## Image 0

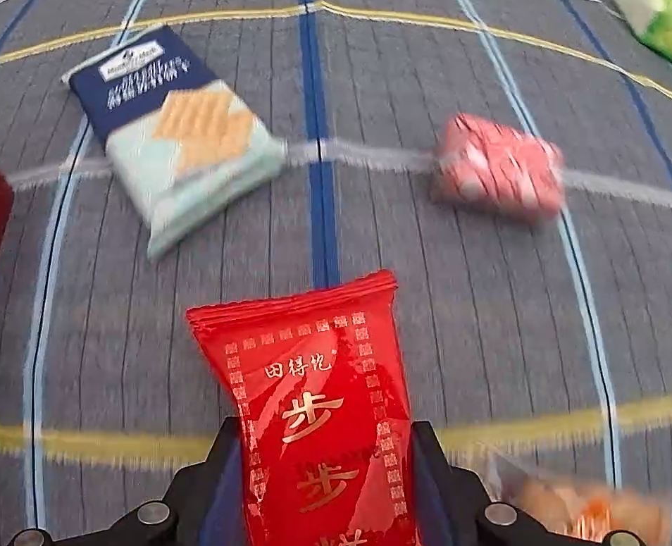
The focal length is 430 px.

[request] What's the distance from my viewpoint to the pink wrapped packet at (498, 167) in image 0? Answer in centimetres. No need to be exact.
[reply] 14
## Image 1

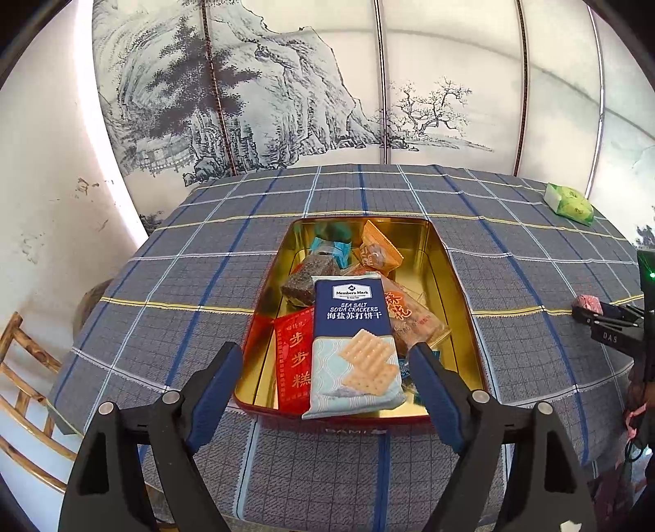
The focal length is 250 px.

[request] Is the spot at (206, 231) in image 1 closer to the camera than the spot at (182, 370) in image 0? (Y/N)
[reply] N
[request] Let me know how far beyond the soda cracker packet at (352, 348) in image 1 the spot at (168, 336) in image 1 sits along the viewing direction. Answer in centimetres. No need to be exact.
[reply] 9
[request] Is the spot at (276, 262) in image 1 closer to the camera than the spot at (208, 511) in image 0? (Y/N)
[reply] N
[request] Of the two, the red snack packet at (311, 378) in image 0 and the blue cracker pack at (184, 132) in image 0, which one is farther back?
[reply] blue cracker pack
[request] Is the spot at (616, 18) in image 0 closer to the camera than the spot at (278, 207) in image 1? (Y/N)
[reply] Y
